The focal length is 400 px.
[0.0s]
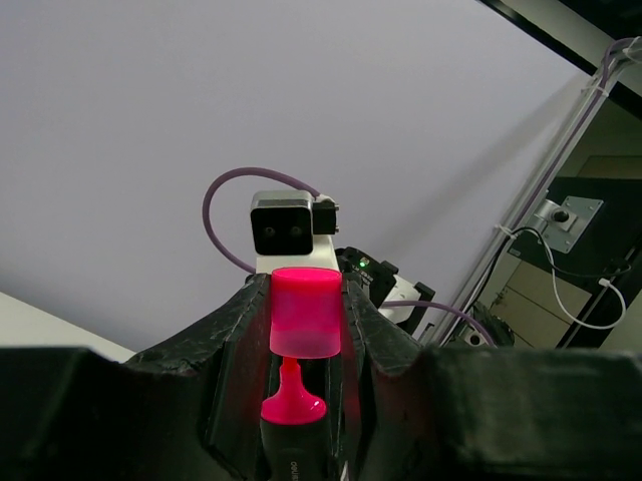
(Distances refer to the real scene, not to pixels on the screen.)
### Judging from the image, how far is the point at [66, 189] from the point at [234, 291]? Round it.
about 36 centimetres

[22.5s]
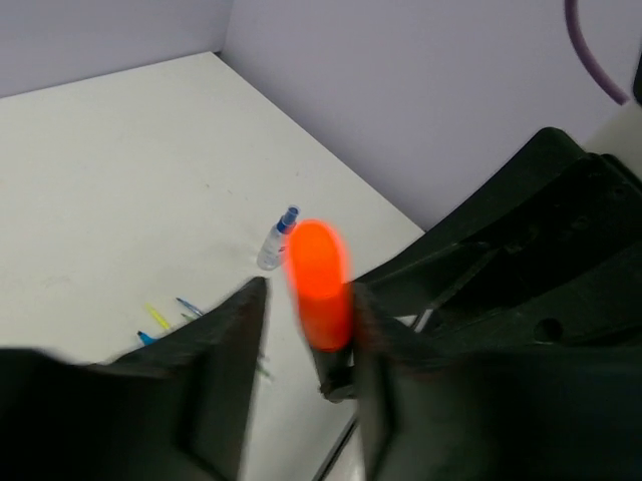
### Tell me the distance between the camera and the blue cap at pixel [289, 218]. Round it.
about 52 centimetres

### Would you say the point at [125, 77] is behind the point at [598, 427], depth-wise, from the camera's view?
yes

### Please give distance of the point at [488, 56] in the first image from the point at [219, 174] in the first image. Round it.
about 53 centimetres

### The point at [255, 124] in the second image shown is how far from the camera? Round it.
about 79 centimetres

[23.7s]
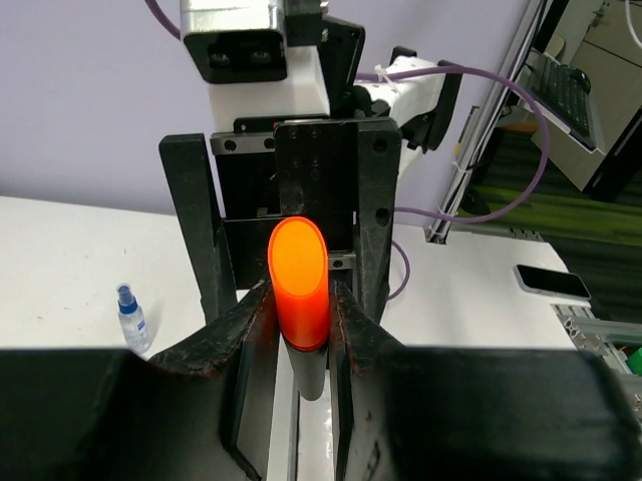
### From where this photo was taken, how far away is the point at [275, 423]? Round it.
about 54 centimetres

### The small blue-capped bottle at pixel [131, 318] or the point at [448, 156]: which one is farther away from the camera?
the point at [448, 156]

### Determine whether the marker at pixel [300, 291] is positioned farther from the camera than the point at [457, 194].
no

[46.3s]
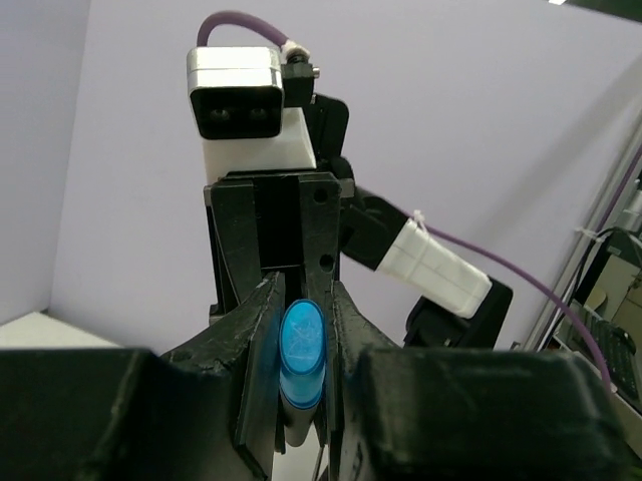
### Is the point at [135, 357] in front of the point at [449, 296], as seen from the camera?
yes

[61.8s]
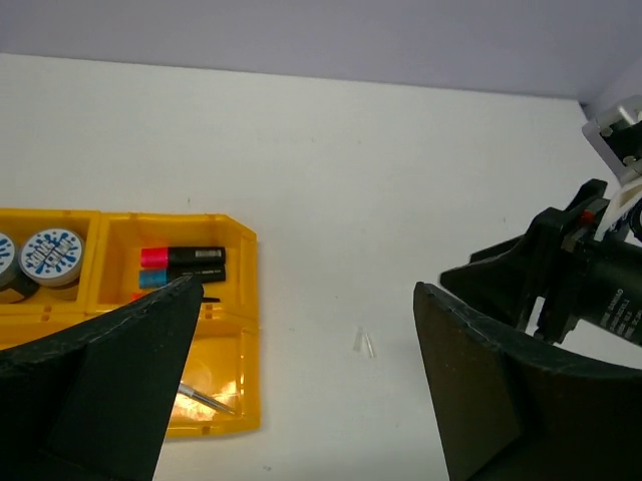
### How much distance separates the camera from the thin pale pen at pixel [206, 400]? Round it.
about 45 centimetres

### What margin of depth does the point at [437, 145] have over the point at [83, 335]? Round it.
about 61 centimetres

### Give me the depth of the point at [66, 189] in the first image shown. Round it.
about 72 centimetres

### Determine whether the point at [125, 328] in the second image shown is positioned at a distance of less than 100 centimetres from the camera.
yes

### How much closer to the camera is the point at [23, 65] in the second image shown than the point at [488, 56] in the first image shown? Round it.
12 centimetres

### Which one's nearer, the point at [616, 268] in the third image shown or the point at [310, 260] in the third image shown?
the point at [310, 260] in the third image shown

